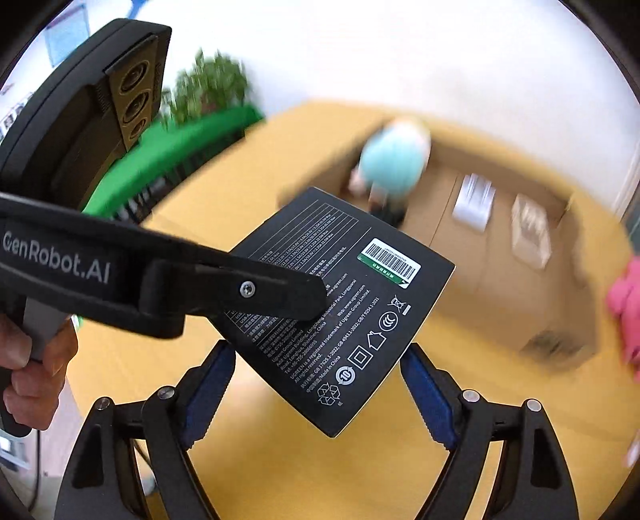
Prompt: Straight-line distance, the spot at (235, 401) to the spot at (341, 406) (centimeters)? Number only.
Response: 19.8

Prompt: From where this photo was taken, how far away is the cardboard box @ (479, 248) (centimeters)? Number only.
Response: 32.5

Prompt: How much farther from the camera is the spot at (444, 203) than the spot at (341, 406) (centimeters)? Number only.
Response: 29.1

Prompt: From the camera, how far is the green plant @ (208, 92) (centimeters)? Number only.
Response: 79.5

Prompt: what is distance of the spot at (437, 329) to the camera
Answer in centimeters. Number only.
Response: 26.4

